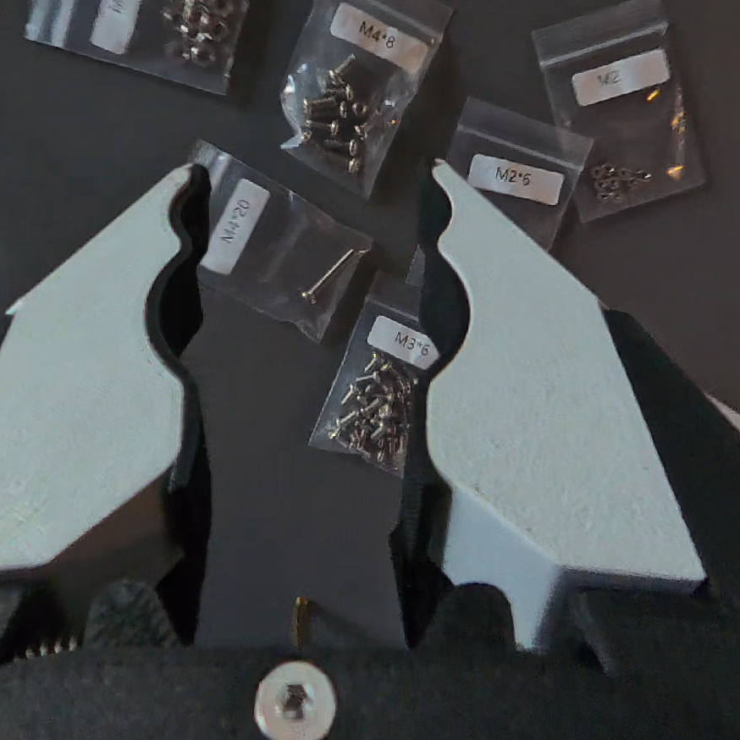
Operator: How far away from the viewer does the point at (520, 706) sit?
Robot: 5.7 centimetres.
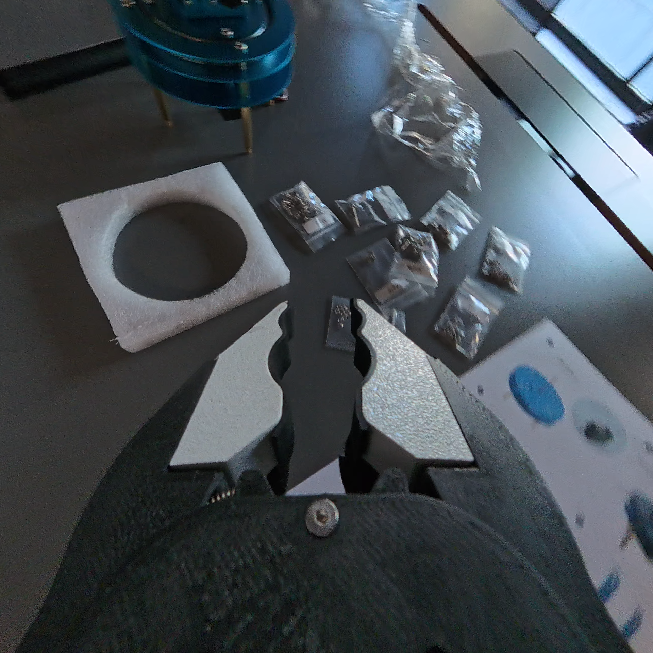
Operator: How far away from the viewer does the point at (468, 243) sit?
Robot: 26.4 centimetres.
